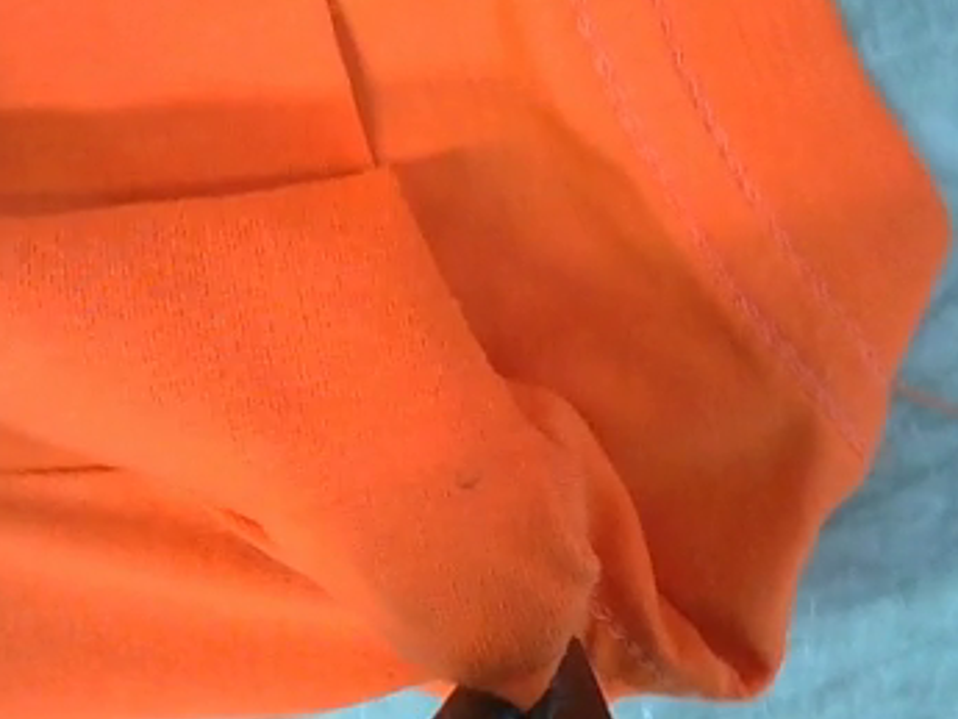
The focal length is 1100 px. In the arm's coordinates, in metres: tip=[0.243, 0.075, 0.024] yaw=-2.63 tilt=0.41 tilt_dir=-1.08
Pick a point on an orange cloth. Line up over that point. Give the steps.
Orange cloth: pixel (234, 287)
Spot straight below the gripper: (538, 610)
Offset right in the image: about -0.033 m
Offset up in the image: about 0.053 m
Image right, in the arm's axes = (cos(yaw), sin(yaw)) = (cos(-2.63), sin(-2.63)) = (-0.872, -0.490)
Image up, in the arm's axes = (-sin(yaw), cos(yaw)) = (0.490, -0.872)
Move = offset right * image right + offset up * image up = -0.033 * (-0.872, -0.490) + 0.053 * (0.490, -0.872) = (0.055, -0.030) m
Goal = tip + move = (0.243, 0.075) + (0.055, -0.030) = (0.298, 0.045) m
Length of the move = sqrt(0.055^2 + (-0.030)^2) = 0.063 m
Already lined up (within 0.02 m)? 0.063 >= 0.02, so no
